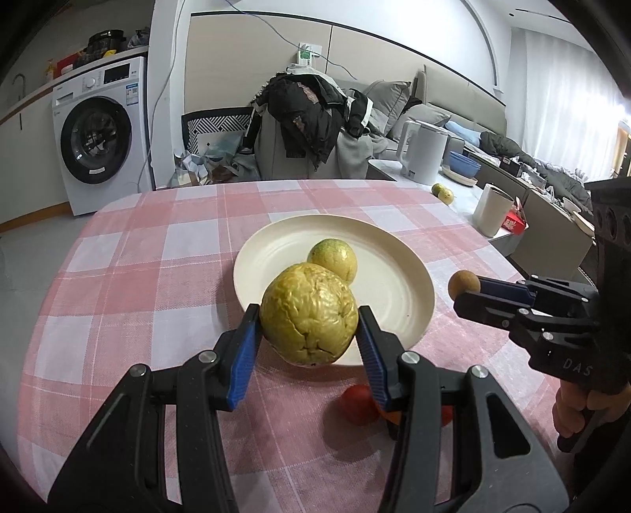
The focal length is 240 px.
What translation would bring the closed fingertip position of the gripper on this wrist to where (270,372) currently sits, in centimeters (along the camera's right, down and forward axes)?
(-3.3, 7.2, 5.7)

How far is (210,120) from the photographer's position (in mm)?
1605

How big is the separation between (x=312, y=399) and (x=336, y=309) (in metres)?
0.125

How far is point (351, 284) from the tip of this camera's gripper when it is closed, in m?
0.154

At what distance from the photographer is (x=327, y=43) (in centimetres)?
144.5

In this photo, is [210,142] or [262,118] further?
[210,142]

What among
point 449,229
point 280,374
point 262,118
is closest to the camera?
point 280,374

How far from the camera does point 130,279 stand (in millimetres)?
239

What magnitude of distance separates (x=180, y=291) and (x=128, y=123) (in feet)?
4.383

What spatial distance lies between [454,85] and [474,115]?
0.555 m

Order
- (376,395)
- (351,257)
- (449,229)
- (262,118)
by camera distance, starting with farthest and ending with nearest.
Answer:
(262,118) > (449,229) > (351,257) > (376,395)

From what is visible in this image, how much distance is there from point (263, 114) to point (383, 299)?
4.615 ft

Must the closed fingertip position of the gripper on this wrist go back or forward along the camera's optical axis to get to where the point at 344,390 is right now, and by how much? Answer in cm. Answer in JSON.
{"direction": "forward", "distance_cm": 5.1}

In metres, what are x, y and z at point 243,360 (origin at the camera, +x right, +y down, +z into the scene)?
(-0.023, 0.039, 0.077)

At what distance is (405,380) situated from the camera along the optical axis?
65 mm

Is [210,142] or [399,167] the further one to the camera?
[210,142]

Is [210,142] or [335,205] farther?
[210,142]

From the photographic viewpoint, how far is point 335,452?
0.445 ft

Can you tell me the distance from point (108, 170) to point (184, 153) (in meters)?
0.532

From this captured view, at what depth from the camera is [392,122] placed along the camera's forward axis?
1.525m

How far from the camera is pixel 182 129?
149.7cm

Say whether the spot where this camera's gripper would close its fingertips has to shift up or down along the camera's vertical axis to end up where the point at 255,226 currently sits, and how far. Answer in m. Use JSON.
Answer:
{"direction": "up", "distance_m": 0.068}

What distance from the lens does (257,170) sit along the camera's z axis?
151.9 cm

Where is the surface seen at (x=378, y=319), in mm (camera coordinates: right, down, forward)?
(73, 75, 240)

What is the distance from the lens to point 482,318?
5.51 inches

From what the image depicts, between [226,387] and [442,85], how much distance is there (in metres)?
2.838

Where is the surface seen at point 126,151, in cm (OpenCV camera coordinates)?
(-105.4, -56.0, 102.0)
